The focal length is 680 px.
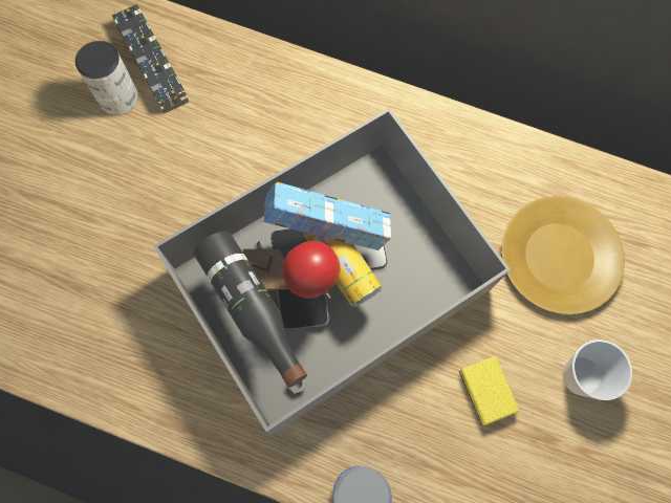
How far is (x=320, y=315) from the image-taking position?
3.362 ft

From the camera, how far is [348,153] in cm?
107.4

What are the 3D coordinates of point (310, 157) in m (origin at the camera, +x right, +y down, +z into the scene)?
(-0.036, -0.137, 0.999)

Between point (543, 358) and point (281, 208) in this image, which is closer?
point (281, 208)

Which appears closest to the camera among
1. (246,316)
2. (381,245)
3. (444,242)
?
(246,316)

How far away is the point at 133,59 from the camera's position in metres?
1.173

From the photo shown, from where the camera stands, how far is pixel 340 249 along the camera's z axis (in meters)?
0.971

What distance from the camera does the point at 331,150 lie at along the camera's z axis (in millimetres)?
1022

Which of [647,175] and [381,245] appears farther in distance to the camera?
[647,175]

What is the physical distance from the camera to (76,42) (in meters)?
1.180

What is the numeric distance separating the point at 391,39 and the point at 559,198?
1.408 ft

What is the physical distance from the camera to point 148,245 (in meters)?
1.077

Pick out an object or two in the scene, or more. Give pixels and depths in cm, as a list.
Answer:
- can [107, 77]: 103.3 cm
- bottle [247, 302]: 90.7 cm
- plate [563, 255]: 108.3 cm
- cup [598, 371]: 103.0 cm

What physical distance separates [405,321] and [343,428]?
18.5 cm

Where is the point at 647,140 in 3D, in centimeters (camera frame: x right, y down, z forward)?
(57.3, -20.3, 125.1)

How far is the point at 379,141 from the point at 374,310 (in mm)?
276

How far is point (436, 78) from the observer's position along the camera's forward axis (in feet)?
4.312

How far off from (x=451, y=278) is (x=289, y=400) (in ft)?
1.024
